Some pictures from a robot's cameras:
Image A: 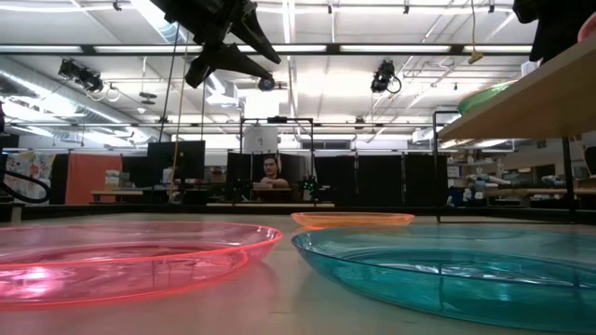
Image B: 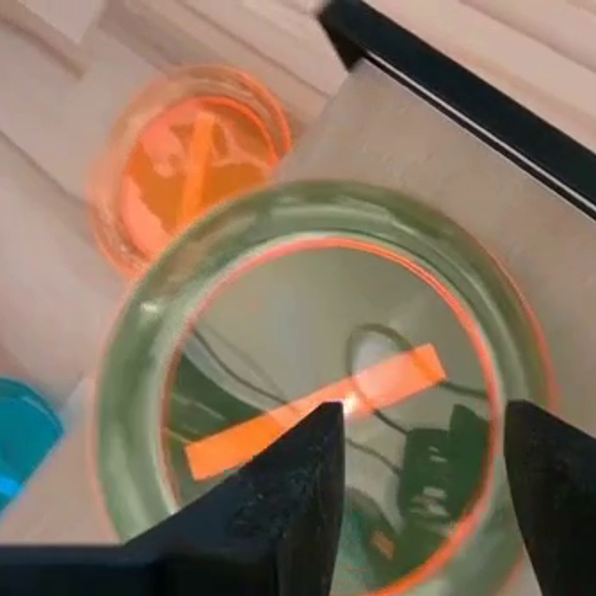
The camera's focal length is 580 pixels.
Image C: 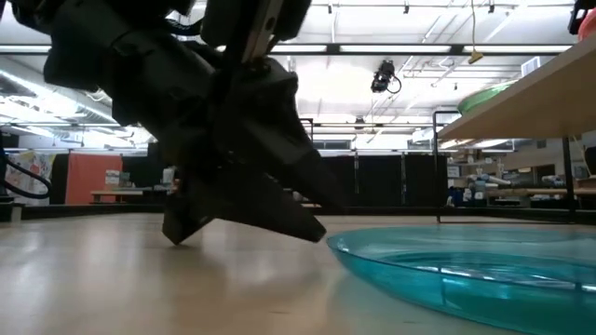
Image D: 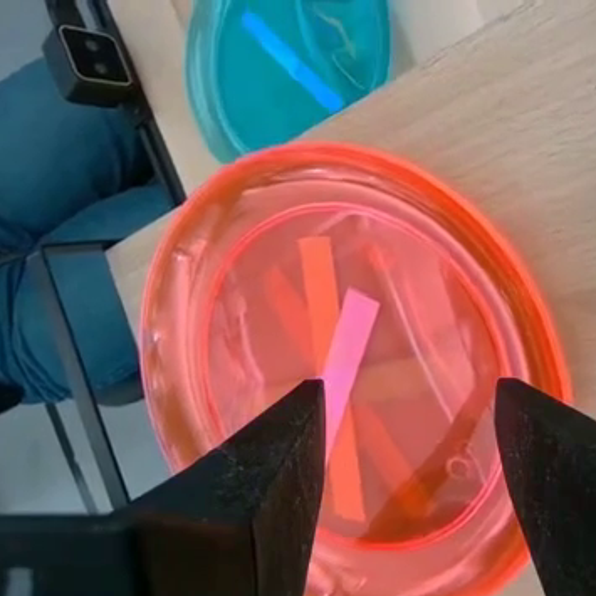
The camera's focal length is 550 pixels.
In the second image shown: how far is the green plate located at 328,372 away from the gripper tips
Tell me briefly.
Measured from the fingertips, the green plate located at 328,372 is 9.0 centimeters away.

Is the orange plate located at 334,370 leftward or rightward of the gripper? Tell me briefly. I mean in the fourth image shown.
For alignment with the orange plate located at 334,370, the direction of travel is left.

